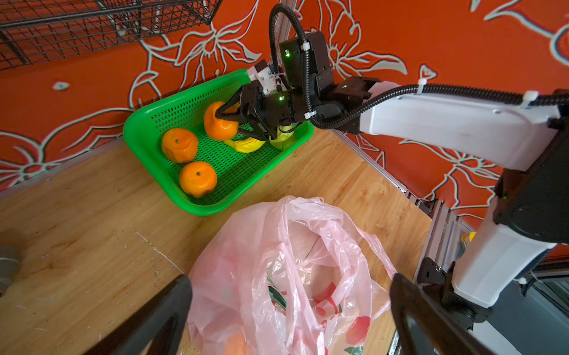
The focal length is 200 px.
Along where the gripper points, the separation between its tips and the plastic bag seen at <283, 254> is 80 millimetres.
Checking the banana seen at <246, 145> against the orange fruit seen at <198, 176>, the one nearer my gripper is the orange fruit.
